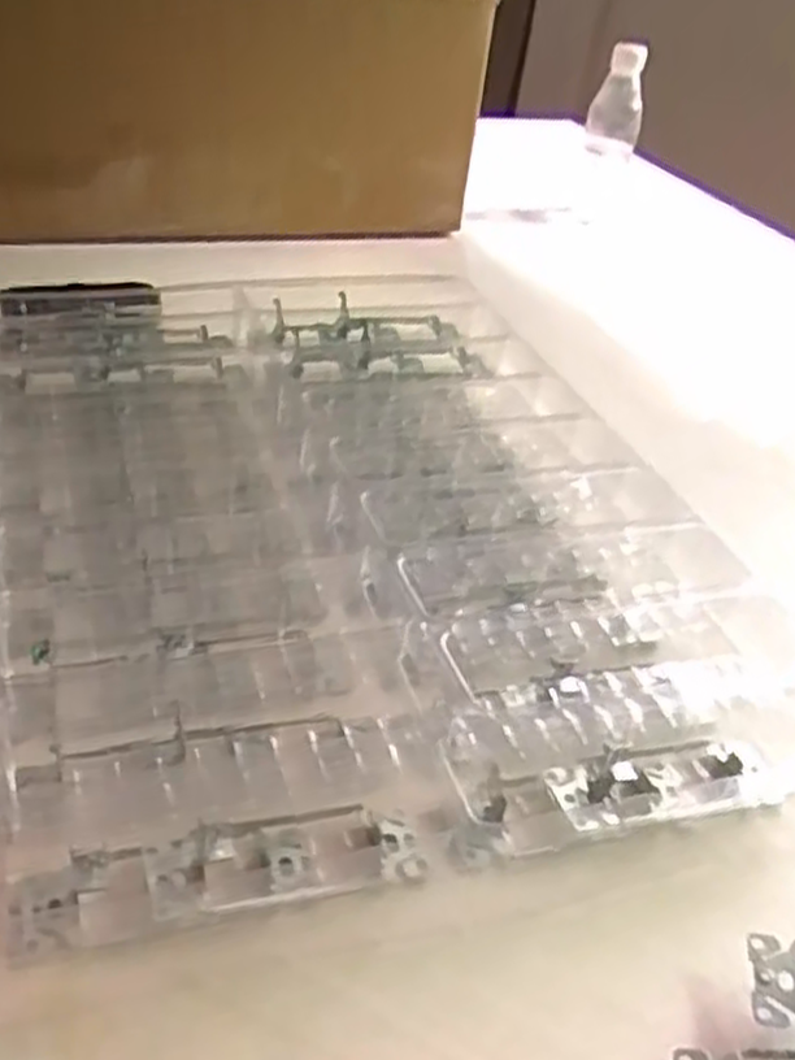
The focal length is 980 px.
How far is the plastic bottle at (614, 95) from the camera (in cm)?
98.1
